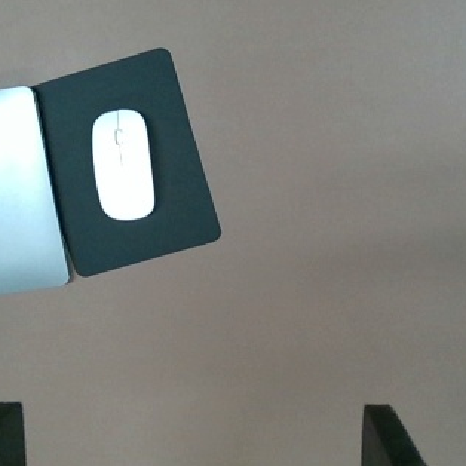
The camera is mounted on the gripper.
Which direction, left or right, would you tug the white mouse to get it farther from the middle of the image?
left
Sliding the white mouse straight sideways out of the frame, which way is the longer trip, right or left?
right
